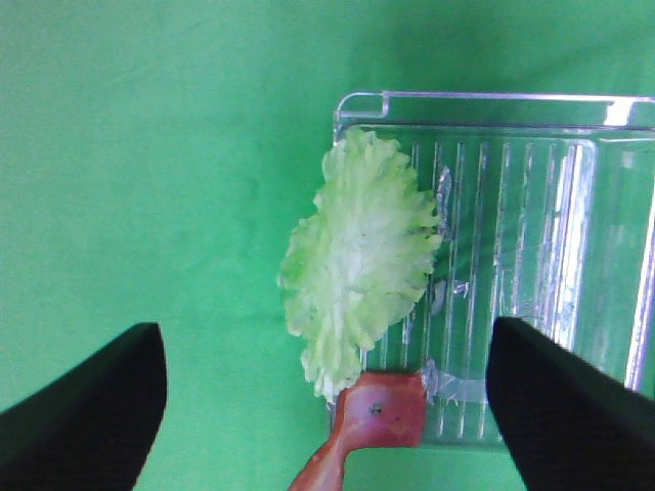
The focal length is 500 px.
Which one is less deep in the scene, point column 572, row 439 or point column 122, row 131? Point column 572, row 439.
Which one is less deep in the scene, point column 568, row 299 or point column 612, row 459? Point column 612, row 459.
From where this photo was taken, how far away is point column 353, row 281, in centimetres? 23.9 cm.
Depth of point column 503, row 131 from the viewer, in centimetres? 24.9 cm.
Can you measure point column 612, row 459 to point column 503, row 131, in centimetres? 19.7 cm.
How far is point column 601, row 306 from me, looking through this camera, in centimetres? 26.3 cm.
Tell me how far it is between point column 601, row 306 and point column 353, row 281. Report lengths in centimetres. 13.2 cm.
